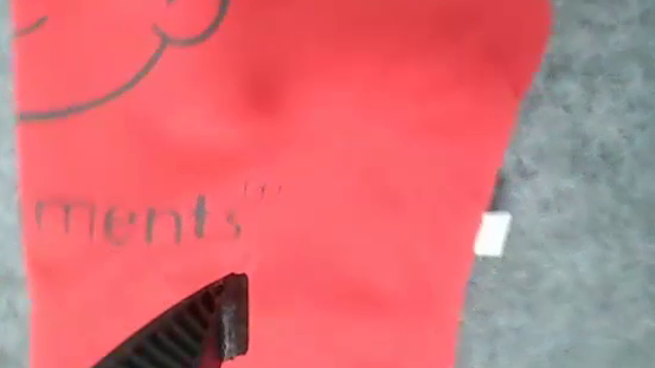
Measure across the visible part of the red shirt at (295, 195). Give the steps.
True span ≈ 16.2 cm
Edge pixels: (20, 176), (485, 209)
Span in the image = sqrt((485 - 20)^2 + (209 - 176)^2) = 466 px
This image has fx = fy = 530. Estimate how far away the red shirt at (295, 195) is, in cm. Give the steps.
Distance = focal length * true span / span in the image = 530 * 16.2 / 466 = 18.4 cm
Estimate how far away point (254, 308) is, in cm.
20.3
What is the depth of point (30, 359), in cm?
22.0
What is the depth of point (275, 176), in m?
0.18
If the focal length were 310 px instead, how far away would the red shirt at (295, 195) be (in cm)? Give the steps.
Distance = focal length * true span / span in the image = 310 * 16.2 / 466 = 10.8 cm
